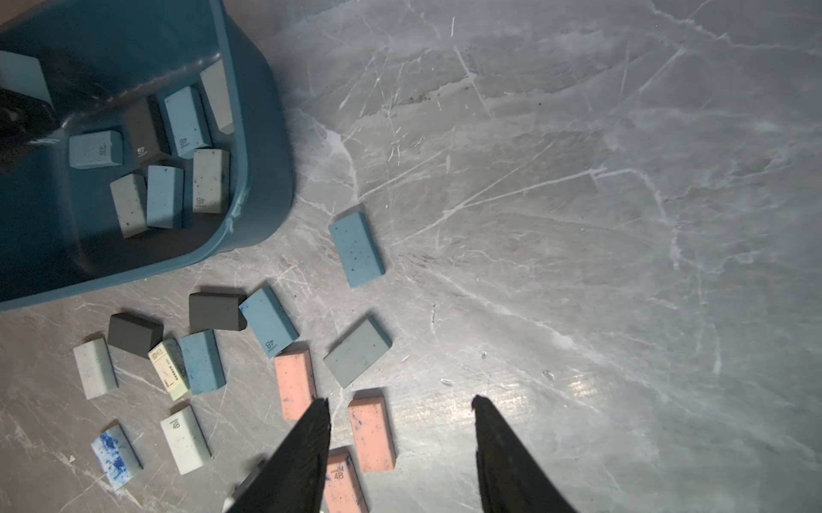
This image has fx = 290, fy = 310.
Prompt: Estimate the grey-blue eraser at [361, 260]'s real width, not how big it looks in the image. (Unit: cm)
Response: about 2.5 cm

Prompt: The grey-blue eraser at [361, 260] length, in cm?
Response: about 4.4 cm

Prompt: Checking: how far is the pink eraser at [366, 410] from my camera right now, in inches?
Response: about 7.8 in

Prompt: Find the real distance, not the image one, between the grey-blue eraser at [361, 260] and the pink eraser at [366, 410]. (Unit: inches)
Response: about 3.8 in

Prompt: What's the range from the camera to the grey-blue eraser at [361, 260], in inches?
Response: about 7.8 in

